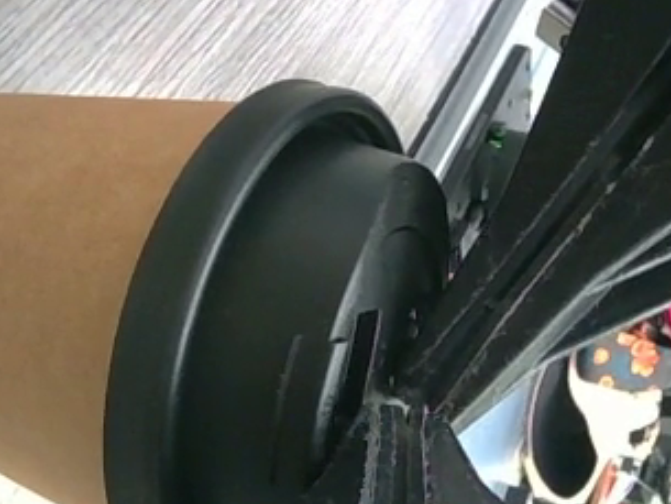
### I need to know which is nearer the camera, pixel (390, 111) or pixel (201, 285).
Pixel (201, 285)

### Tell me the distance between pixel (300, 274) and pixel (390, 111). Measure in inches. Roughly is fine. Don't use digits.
Twelve inches

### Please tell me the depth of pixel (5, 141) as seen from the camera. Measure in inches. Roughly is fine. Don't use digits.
Six inches

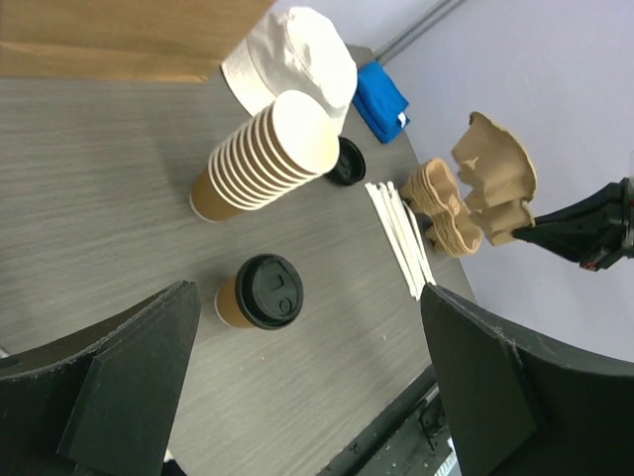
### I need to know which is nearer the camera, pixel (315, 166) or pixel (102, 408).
Pixel (102, 408)

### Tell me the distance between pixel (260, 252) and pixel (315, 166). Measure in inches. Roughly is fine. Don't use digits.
Nine inches

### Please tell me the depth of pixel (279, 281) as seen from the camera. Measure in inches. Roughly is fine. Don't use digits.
Eighteen inches

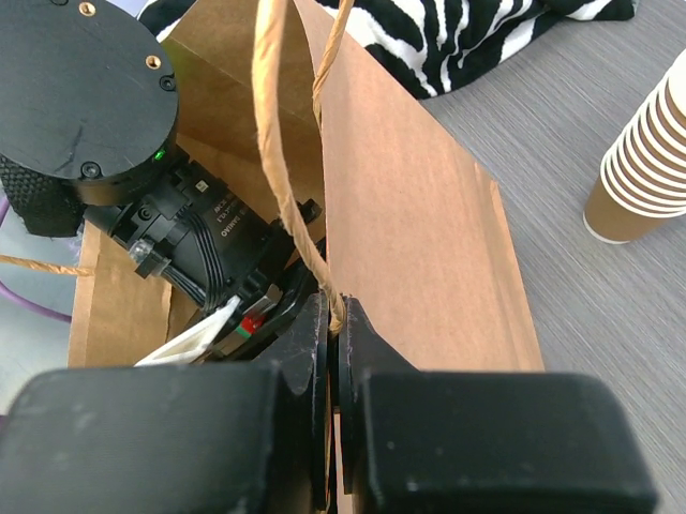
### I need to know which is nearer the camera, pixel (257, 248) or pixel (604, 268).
Pixel (257, 248)

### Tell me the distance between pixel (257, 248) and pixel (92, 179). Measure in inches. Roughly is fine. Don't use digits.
Four inches

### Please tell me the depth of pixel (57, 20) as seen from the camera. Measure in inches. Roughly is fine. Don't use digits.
Five inches

